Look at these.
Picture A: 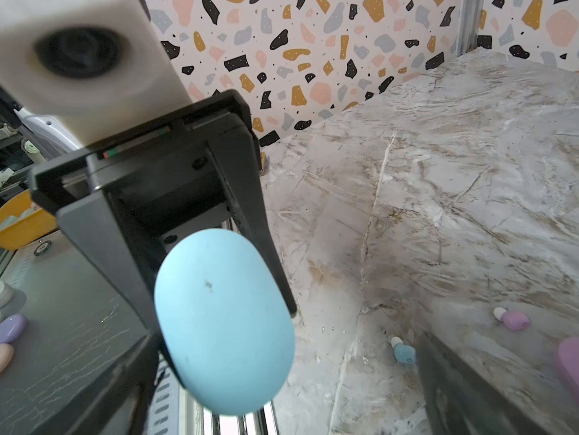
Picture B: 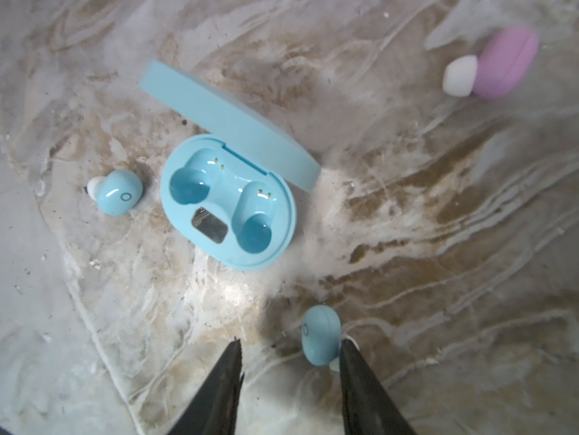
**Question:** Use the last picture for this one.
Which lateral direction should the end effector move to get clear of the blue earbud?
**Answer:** right

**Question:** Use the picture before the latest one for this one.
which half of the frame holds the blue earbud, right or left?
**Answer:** right

